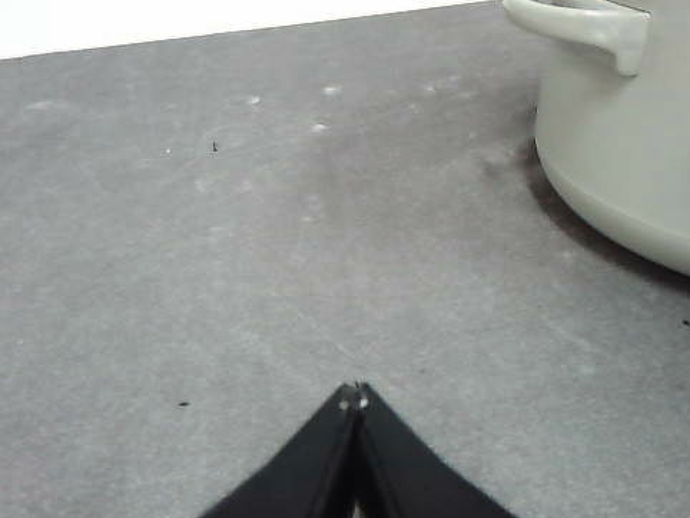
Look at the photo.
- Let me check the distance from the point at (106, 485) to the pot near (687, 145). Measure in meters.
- 0.258 meters
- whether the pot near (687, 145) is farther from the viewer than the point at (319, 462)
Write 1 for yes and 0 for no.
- 1
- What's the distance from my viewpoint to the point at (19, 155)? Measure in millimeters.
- 493 millimeters
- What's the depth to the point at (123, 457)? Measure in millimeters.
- 253 millimeters
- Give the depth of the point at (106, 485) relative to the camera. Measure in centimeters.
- 24.3 centimeters
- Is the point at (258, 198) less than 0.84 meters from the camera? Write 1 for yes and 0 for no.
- 1
